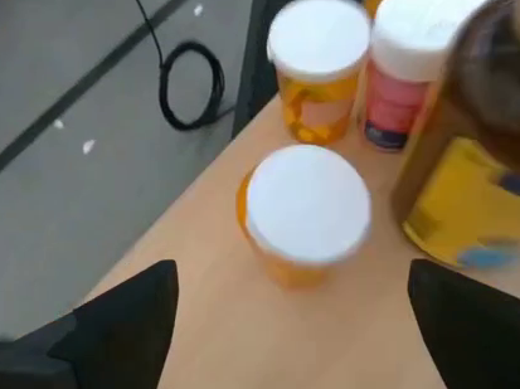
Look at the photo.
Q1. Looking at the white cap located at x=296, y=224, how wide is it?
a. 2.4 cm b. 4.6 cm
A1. b.

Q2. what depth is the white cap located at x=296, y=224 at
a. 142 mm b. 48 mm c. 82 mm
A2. a.

